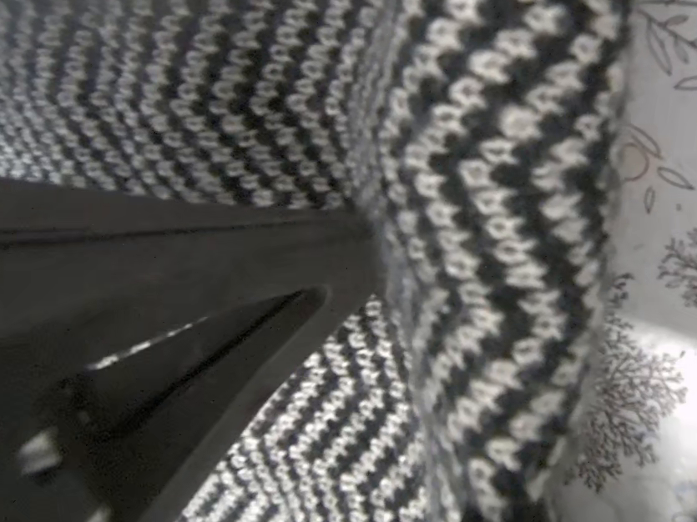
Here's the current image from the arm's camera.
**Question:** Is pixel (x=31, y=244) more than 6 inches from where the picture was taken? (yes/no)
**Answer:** no

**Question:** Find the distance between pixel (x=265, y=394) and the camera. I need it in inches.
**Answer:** 5.1 inches

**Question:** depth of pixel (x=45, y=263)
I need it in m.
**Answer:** 0.102 meters

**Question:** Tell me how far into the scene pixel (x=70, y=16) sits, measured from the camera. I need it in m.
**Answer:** 0.160 meters

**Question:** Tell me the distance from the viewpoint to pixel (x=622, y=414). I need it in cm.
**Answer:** 12.4 centimeters

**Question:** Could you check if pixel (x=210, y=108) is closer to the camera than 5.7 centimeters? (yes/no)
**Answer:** no

